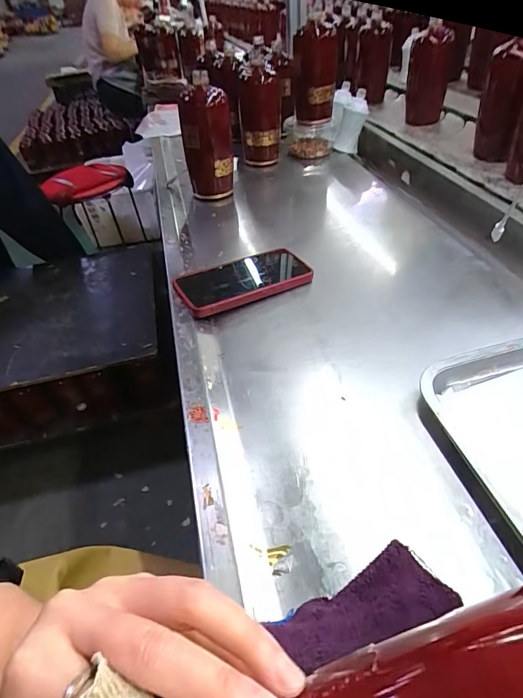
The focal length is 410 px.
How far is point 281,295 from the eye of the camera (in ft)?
1.662

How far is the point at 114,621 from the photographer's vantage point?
0.159 m

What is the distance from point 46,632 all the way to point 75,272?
4.496 feet

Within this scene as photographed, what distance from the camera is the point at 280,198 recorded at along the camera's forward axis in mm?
956

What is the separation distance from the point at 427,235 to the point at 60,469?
1.154m

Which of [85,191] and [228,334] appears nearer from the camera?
[228,334]

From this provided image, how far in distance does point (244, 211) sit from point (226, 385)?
0.721 metres

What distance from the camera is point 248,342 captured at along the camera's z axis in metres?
0.441

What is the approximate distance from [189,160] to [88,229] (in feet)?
3.546

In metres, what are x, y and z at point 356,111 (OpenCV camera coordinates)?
(0.214, -0.534, 0.917)

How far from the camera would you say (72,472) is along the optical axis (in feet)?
3.966

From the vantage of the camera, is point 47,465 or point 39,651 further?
point 47,465

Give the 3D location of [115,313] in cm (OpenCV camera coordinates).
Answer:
(-41.8, -10.0, 116.4)

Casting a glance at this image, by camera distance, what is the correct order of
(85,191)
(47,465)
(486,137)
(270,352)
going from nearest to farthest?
(270,352) → (486,137) → (47,465) → (85,191)

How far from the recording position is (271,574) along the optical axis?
271mm

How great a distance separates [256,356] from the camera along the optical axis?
1.394 ft

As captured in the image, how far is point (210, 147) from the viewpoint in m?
0.857

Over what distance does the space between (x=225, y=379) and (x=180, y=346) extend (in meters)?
0.071

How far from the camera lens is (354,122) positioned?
0.940m

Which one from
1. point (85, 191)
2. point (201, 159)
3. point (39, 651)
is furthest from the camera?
point (85, 191)

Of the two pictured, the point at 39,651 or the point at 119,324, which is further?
the point at 119,324

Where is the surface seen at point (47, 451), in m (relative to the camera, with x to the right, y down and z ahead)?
(-0.610, 0.292, 1.164)

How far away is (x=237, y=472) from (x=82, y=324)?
97.2 centimetres
